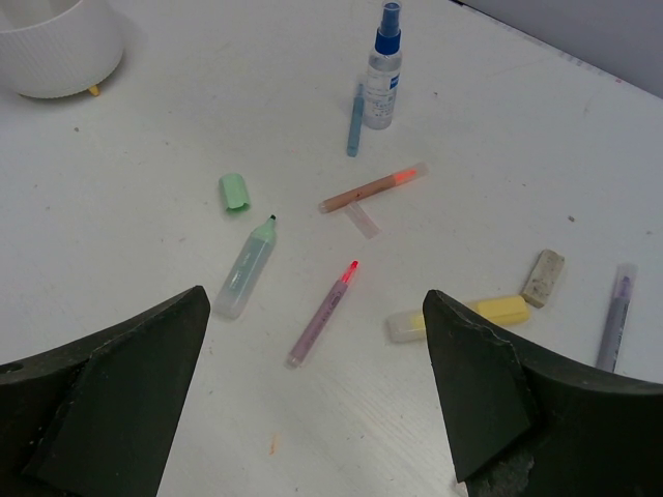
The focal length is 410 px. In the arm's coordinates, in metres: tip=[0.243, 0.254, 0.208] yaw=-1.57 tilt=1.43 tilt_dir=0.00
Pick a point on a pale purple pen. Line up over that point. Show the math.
Pale purple pen: pixel (303, 347)
Spot straight below the gripper: (322, 402)
Error right in the picture ≈ -0.016 m
Error up in the picture ≈ 0.042 m
Picture right, in the arm's axes = (cos(yaw), sin(yaw)) = (cos(-1.57), sin(-1.57)) = (0.001, -1.000)
Picture up, in the arm's axes = (-sin(yaw), cos(yaw)) = (1.000, 0.001)
Move = error right * picture right + error up * picture up = -0.016 * (0.001, -1.000) + 0.042 * (1.000, 0.001) = (0.042, 0.016) m
Goal = tip + move = (0.243, 0.254) + (0.042, 0.016) = (0.285, 0.270) m
Length of the move = sqrt(0.042^2 + 0.016^2) = 0.045 m
Lined up before the move (within 0.02 m)? 0.045 >= 0.02, so no
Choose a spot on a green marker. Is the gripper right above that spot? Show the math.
Green marker: pixel (244, 273)
Spot straight below the gripper: (322, 402)
Error right in the picture ≈ -0.069 m
Error up in the picture ≈ 0.104 m
Picture right, in the arm's axes = (cos(yaw), sin(yaw)) = (cos(-1.57), sin(-1.57)) = (0.001, -1.000)
Picture up, in the arm's axes = (-sin(yaw), cos(yaw)) = (1.000, 0.001)
Move = error right * picture right + error up * picture up = -0.069 * (0.001, -1.000) + 0.104 * (1.000, 0.001) = (0.104, 0.069) m
Goal = tip + move = (0.243, 0.254) + (0.104, 0.069) = (0.347, 0.323) m
Length of the move = sqrt(0.104^2 + 0.069^2) = 0.125 m
Lined up (within 0.02 m)? 0.125 >= 0.02, so no
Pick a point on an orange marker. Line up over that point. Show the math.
Orange marker: pixel (418, 170)
Spot straight below the gripper: (322, 402)
Error right in the picture ≈ 0.094 m
Error up in the picture ≈ 0.226 m
Picture right, in the arm's axes = (cos(yaw), sin(yaw)) = (cos(-1.57), sin(-1.57)) = (0.001, -1.000)
Picture up, in the arm's axes = (-sin(yaw), cos(yaw)) = (1.000, 0.001)
Move = error right * picture right + error up * picture up = 0.094 * (0.001, -1.000) + 0.226 * (1.000, 0.001) = (0.226, -0.094) m
Goal = tip + move = (0.243, 0.254) + (0.226, -0.094) = (0.469, 0.160) m
Length of the move = sqrt(0.226^2 + (-0.094)^2) = 0.245 m
Lined up before the move (within 0.02 m)? 0.245 >= 0.02, so no
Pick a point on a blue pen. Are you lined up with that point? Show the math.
Blue pen: pixel (357, 109)
Spot straight below the gripper: (322, 402)
Error right in the picture ≈ 0.035 m
Error up in the picture ≈ 0.311 m
Picture right, in the arm's axes = (cos(yaw), sin(yaw)) = (cos(-1.57), sin(-1.57)) = (0.001, -1.000)
Picture up, in the arm's axes = (-sin(yaw), cos(yaw)) = (1.000, 0.001)
Move = error right * picture right + error up * picture up = 0.035 * (0.001, -1.000) + 0.311 * (1.000, 0.001) = (0.311, -0.035) m
Goal = tip + move = (0.243, 0.254) + (0.311, -0.035) = (0.554, 0.219) m
Length of the move = sqrt(0.311^2 + (-0.035)^2) = 0.313 m
Lined up (within 0.02 m)? 0.313 >= 0.02, so no
